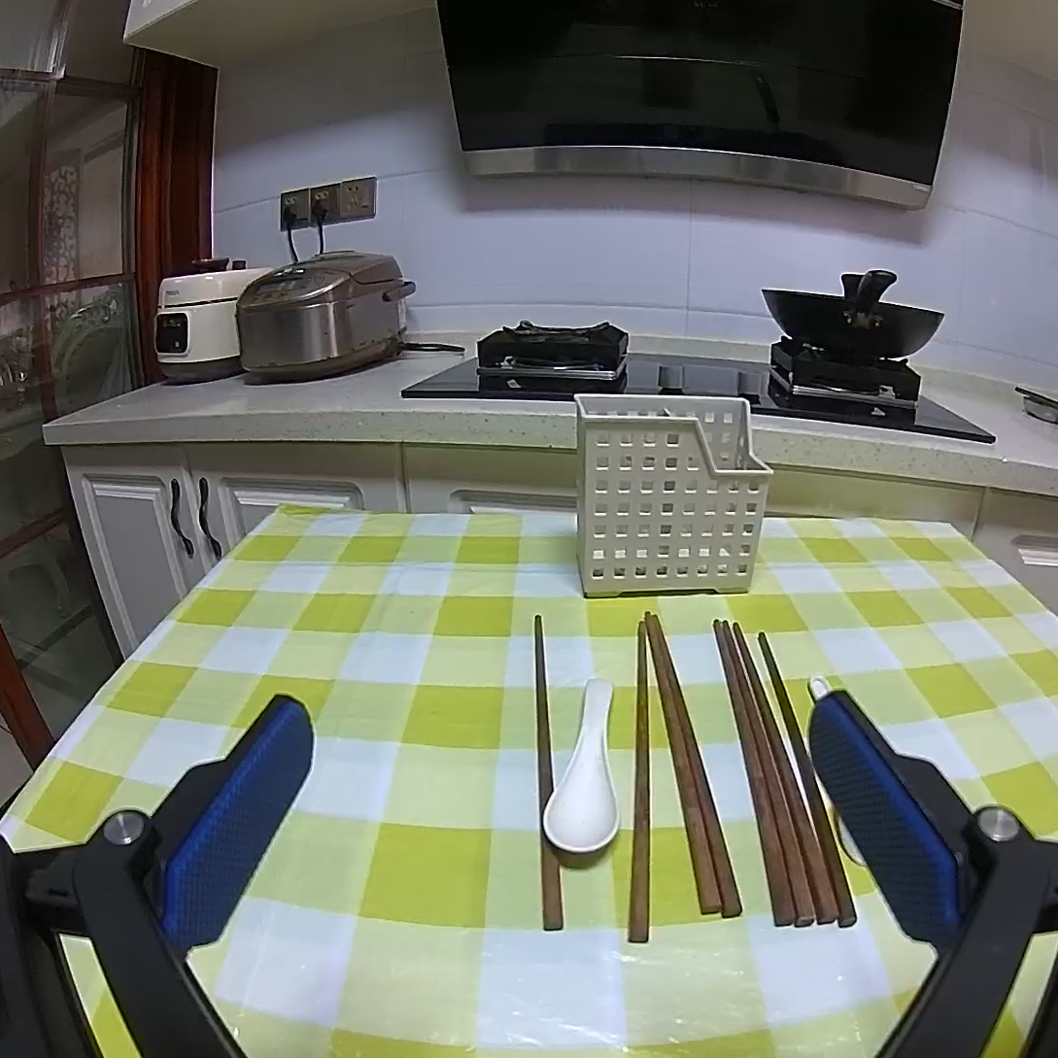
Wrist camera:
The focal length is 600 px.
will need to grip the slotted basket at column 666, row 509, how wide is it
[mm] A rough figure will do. Side to side, the width of the slotted basket at column 666, row 509 is about 150mm.
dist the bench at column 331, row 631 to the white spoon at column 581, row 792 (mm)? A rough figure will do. The segment joining the bench at column 331, row 631 and the white spoon at column 581, row 792 has a length of 243mm.
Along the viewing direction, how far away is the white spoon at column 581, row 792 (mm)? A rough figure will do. The distance between the lens and the white spoon at column 581, row 792 is 275mm.
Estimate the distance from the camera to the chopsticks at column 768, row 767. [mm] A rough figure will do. The distance from the camera to the chopsticks at column 768, row 767 is 296mm.
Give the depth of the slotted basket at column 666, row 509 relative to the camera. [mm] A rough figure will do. Measured from the camera, the slotted basket at column 666, row 509 is 450mm away.
